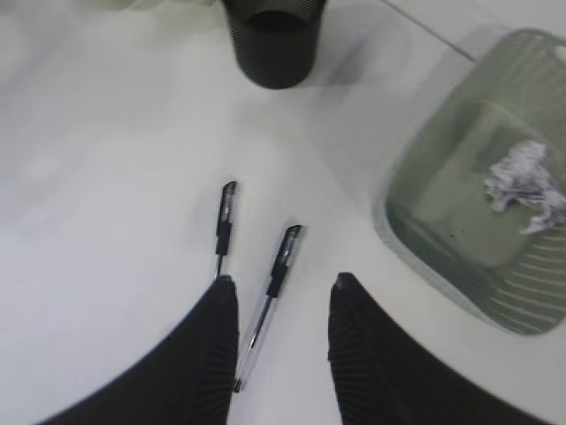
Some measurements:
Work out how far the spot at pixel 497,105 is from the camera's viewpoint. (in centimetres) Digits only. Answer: 41.5
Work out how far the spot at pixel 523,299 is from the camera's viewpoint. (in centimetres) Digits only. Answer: 33.9
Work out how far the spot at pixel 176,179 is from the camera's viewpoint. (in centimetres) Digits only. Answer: 40.2
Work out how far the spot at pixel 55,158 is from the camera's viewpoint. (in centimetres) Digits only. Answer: 40.2
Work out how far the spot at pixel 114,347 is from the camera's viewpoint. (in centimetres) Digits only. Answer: 37.4
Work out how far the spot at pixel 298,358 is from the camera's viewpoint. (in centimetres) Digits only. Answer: 37.5
